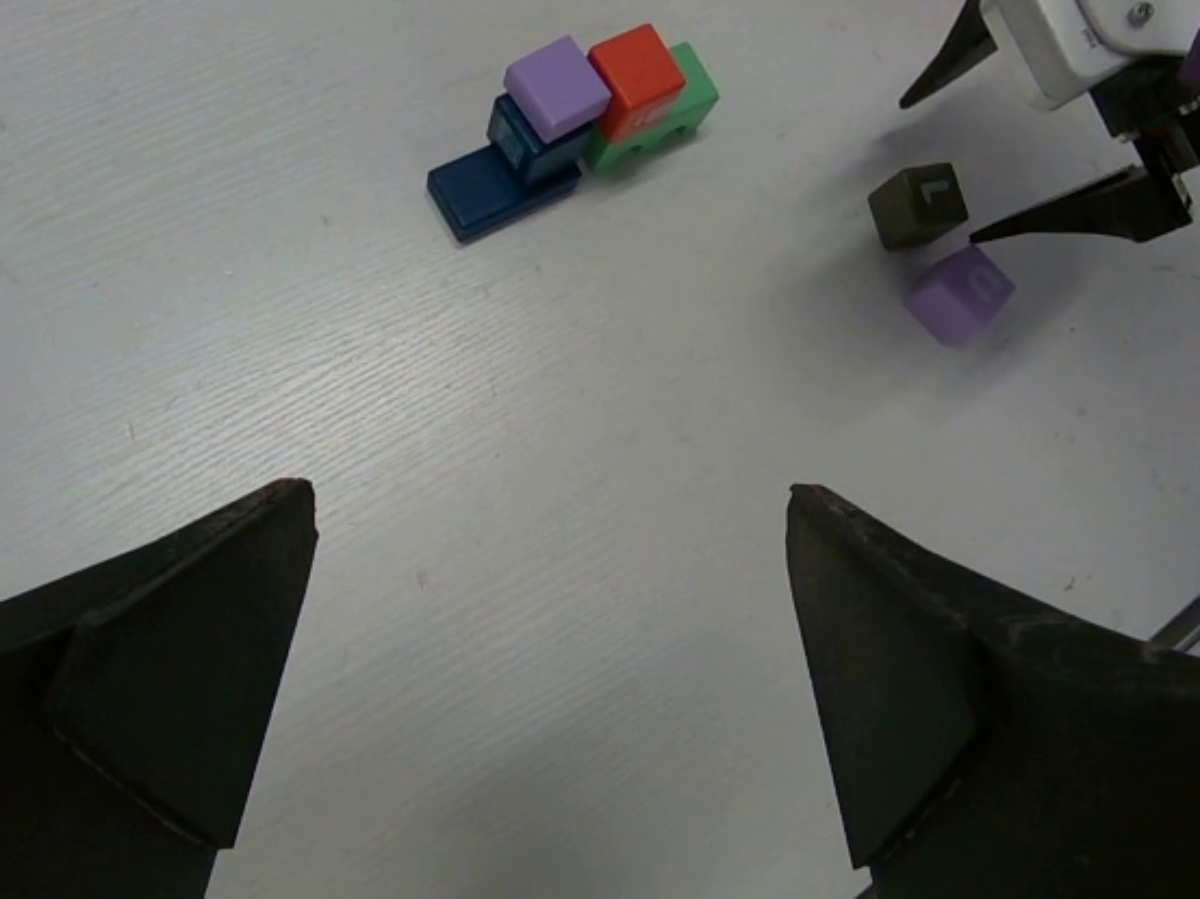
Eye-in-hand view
Input: Ignoring horizontal offset, is the blue block at pixel (478, 196) down or up from the red block at pixel (632, 61) in the frame?
Output: down
Input: i want the purple block at pixel (556, 87) where the blue block at pixel (478, 196) is. how far left/right, up/down and forward/back in camera terms?
Output: left 33 mm / down 33 mm / forward 33 mm
Input: Would a person carrying the green block at pixel (695, 98) over to the blue block at pixel (478, 196) have to move it toward the right or the left side of the photo?
Output: left
Input: Considering the gripper fingers open to 10 mm, is the purple block at pixel (556, 87) narrow enough to fit between them?
Output: nope
Input: i want the red block at pixel (632, 61) where the green block at pixel (695, 98) is. how far left/right, up/down and forward/back in camera terms?
Output: right 30 mm / down 1 mm / forward 38 mm
